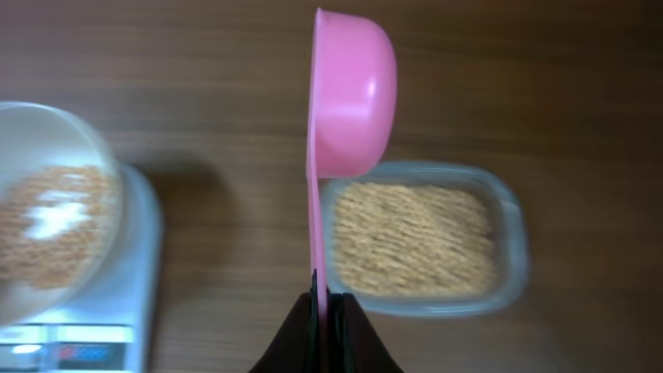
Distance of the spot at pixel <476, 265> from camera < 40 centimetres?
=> Yep
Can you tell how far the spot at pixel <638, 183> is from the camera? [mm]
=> 354 millimetres
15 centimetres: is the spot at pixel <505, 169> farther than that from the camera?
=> Yep
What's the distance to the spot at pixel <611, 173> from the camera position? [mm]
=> 356 millimetres
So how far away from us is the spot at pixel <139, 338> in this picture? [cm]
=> 29 centimetres
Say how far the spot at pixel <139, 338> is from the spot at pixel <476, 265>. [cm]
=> 30 centimetres
